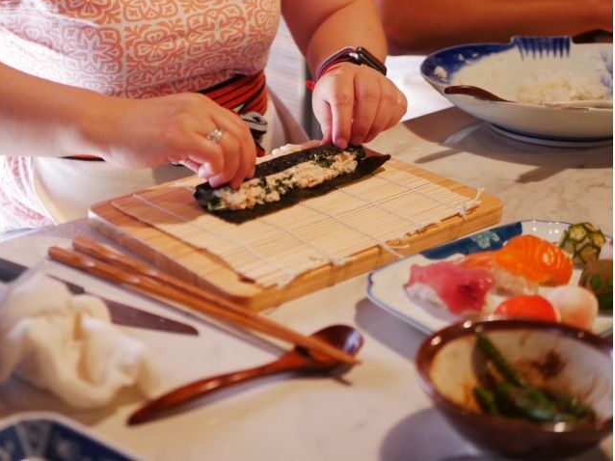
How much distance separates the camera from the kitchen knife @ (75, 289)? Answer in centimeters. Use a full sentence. The z-distance from the camera to the kitchen knife @ (75, 289) is 105.1 centimeters.
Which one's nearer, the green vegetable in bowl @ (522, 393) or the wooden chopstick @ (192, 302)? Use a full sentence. The nearer to the camera, of the green vegetable in bowl @ (522, 393) and the wooden chopstick @ (192, 302), is the green vegetable in bowl.
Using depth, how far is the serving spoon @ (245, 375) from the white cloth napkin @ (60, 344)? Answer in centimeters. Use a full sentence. The serving spoon @ (245, 375) and the white cloth napkin @ (60, 344) are 12.6 centimeters apart.
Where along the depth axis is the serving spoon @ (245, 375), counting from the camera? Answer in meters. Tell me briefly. The depth of the serving spoon @ (245, 375) is 0.965 meters.
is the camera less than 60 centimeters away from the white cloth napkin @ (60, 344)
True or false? false
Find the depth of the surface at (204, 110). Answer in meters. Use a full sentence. The surface at (204, 110) has a depth from the camera of 1.138 meters.
